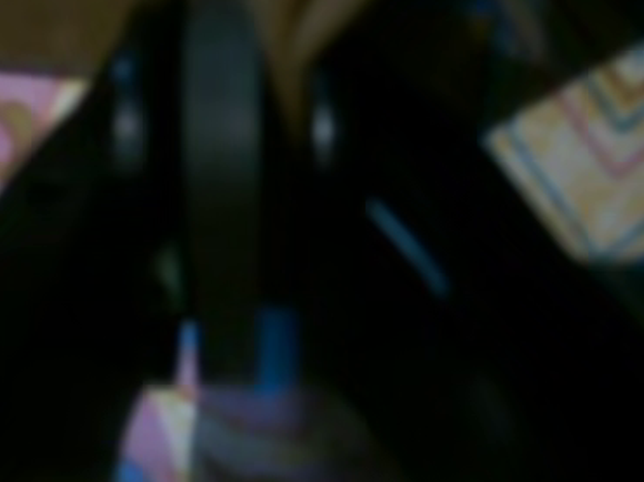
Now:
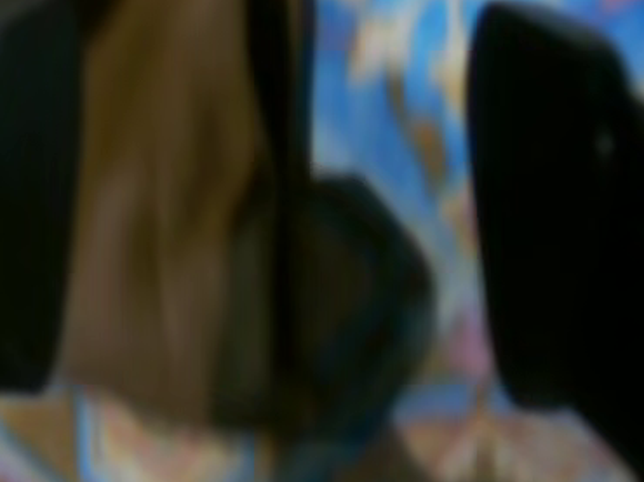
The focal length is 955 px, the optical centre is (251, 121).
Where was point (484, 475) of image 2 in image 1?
out of view
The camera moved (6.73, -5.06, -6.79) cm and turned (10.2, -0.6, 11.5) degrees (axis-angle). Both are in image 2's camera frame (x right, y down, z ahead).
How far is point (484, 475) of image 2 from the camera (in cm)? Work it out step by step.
Same point in image 1: out of view, so can't triangulate
Estimated depth ≈ 17.6 cm
